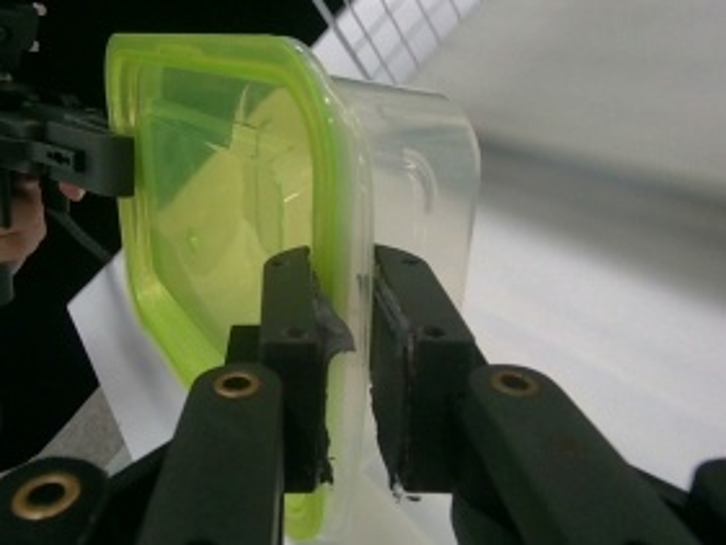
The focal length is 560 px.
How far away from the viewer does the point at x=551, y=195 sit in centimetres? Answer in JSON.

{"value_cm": 31.9}

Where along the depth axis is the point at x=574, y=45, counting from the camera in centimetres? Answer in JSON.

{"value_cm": 35.7}

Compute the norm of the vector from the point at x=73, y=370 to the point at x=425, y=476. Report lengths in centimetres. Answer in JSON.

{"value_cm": 137.7}

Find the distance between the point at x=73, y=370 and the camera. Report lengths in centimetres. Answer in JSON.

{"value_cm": 125.4}

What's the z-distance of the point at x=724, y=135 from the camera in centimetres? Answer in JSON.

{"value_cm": 27.1}

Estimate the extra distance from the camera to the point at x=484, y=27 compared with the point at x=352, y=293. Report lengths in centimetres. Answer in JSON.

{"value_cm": 32.0}

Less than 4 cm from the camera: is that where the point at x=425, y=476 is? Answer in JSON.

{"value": false}

